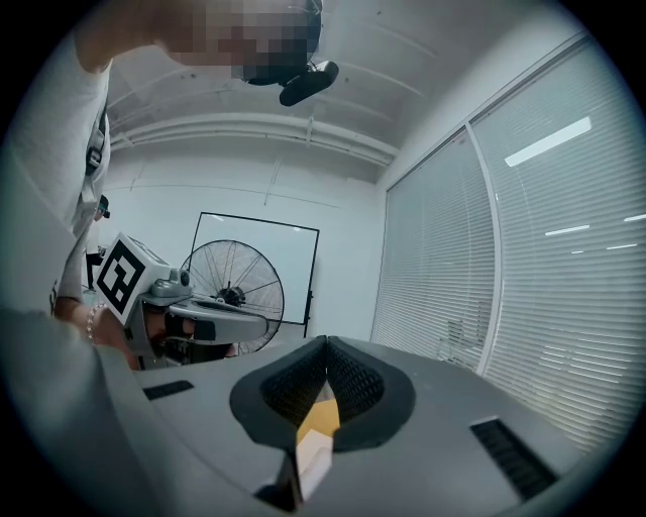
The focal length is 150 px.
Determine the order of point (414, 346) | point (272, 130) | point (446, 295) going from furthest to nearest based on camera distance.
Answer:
point (272, 130) → point (414, 346) → point (446, 295)

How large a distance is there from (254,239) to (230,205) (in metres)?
0.743

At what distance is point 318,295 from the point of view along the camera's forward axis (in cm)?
176.1

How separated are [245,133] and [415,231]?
2223 mm

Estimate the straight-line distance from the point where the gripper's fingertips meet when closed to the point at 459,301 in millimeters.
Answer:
1018

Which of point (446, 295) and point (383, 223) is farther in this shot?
point (383, 223)

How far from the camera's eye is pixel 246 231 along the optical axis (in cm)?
144.1

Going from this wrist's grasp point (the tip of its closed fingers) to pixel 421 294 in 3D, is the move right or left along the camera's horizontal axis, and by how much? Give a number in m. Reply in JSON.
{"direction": "right", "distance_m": 0.740}

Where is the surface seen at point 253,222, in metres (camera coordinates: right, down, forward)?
(-0.720, -0.373, 1.457)

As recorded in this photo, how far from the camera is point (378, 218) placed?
187.8 centimetres

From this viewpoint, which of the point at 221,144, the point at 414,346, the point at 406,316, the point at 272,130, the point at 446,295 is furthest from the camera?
the point at 221,144

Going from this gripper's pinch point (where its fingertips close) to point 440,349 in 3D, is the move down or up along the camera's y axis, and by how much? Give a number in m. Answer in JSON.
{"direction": "down", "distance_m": 0.519}

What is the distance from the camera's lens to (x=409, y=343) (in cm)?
101.9

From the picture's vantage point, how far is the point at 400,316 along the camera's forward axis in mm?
1205

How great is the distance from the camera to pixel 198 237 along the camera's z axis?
4.379ft

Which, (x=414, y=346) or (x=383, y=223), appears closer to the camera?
(x=414, y=346)

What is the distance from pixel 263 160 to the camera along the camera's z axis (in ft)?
6.069

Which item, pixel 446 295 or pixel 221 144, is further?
pixel 221 144

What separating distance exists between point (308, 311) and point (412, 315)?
951mm

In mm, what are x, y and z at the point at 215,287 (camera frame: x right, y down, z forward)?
(-794, 206, 969)

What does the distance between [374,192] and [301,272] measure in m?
1.556

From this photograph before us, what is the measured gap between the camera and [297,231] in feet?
4.982

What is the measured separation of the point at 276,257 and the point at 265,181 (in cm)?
111.8

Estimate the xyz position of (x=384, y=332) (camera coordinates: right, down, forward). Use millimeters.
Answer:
(588, 726, 1366)

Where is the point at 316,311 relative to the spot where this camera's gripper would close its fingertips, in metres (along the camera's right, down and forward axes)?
(-0.086, 0.562, 1.629)

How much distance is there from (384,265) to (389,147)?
1428 millimetres

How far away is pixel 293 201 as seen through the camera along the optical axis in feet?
6.081
